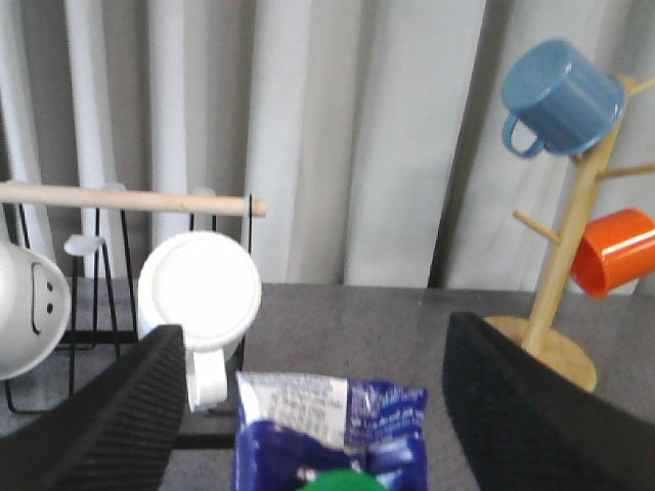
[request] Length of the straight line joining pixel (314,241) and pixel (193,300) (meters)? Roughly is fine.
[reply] 0.30 metres.
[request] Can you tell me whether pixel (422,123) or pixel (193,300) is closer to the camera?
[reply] Pixel (193,300).
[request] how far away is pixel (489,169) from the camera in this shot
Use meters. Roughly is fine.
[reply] 0.58 metres.
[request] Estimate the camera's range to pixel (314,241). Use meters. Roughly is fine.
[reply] 0.60 metres.
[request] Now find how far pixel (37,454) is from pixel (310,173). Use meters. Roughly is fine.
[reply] 0.50 metres.
